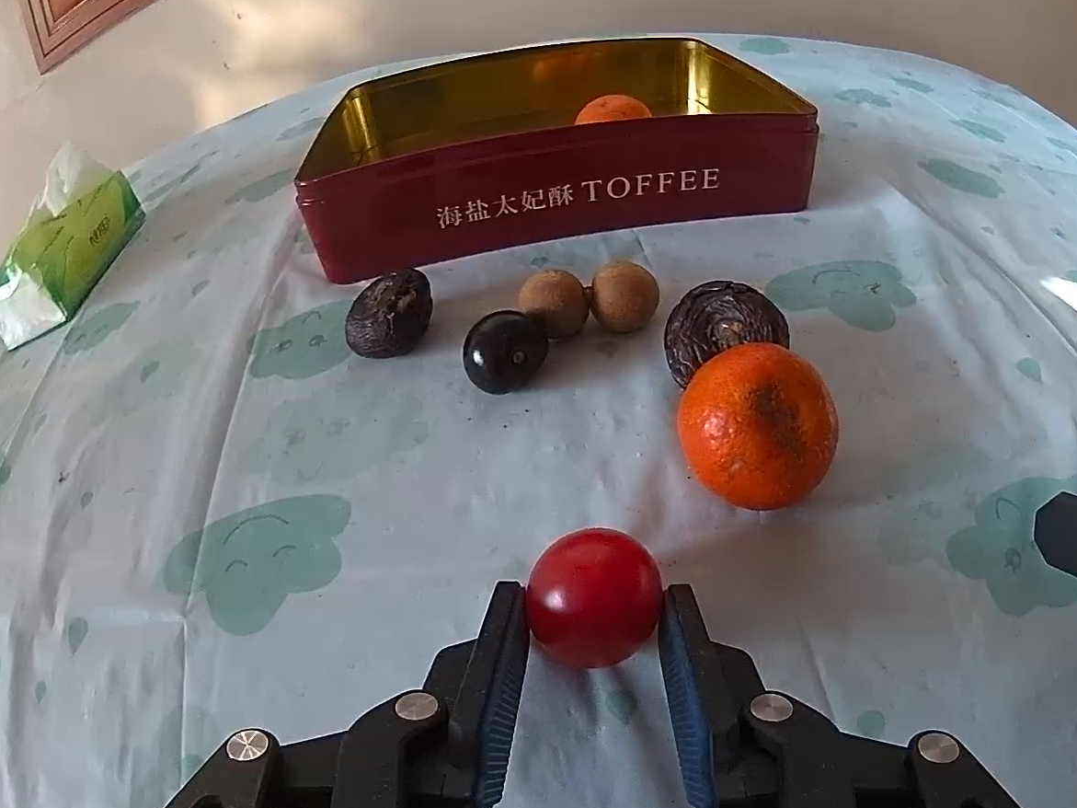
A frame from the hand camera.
Query: With the gripper fingers opening to 2 inches, is the small red tomato near (595, 597) too wide to fit between them?
Result: No
Query: Measured against the small red tomato near (595, 597), does the large orange near (759, 427) sit left or right in the frame?
Result: Right
Query: To reach the large orange near (759, 427), which vertical direction in the picture must the red toffee tin near (570, 206) travel?
Result: Down
